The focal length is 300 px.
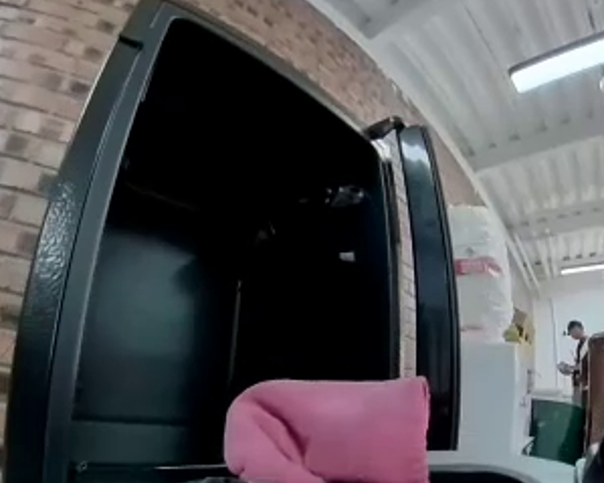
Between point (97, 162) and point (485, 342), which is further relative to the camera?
point (485, 342)

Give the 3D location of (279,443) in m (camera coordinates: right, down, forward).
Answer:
(-0.006, 0.086, 0.113)

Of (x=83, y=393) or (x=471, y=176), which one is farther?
(x=471, y=176)

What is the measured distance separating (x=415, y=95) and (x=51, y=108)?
2.27 metres

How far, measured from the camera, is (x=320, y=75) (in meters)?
1.26

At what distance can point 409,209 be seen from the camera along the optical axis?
0.41 m

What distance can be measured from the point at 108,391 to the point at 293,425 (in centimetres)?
39.5

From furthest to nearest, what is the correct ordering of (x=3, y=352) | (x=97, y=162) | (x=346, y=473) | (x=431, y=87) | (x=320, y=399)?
1. (x=431, y=87)
2. (x=3, y=352)
3. (x=97, y=162)
4. (x=320, y=399)
5. (x=346, y=473)

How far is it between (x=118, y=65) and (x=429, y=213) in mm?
359

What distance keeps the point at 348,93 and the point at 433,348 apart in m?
1.32

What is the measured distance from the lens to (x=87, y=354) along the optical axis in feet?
1.15

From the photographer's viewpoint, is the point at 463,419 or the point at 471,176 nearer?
the point at 463,419

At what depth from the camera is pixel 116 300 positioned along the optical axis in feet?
1.35

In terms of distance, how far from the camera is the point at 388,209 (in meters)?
0.42

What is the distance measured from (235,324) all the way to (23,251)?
0.40 metres

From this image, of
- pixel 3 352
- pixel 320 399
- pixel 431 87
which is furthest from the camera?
pixel 431 87

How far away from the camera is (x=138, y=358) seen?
407 millimetres

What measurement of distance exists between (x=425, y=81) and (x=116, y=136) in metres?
2.77

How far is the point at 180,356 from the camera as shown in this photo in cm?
46.1

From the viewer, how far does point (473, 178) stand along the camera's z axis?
115.38 inches

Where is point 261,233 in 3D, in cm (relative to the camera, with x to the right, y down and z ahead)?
(-6.7, -1.5, 52.3)

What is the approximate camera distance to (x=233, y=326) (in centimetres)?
55.2

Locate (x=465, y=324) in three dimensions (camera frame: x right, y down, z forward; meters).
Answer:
(0.517, 0.230, 0.914)
